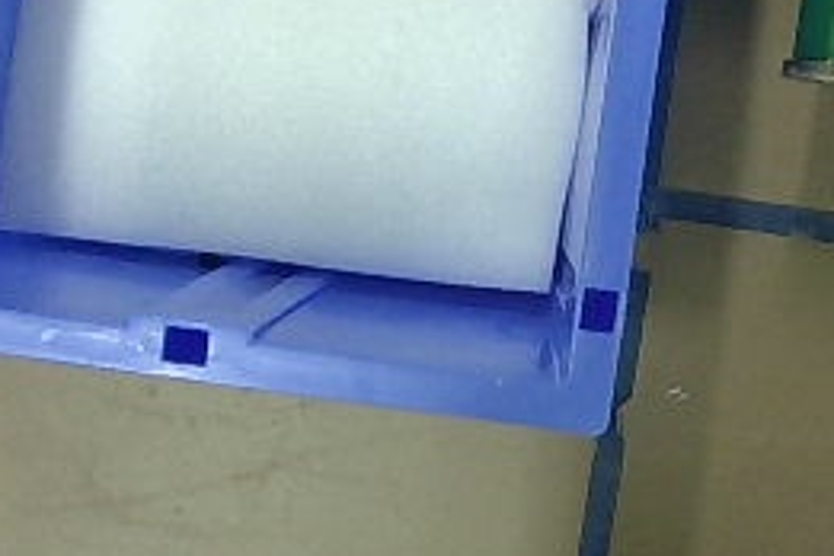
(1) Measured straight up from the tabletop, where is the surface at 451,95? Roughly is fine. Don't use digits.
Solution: three centimetres
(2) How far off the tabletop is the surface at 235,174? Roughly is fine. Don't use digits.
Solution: three centimetres
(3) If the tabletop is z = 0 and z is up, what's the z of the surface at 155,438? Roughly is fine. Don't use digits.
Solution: zero centimetres
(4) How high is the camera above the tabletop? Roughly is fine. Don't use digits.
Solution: forty-eight centimetres
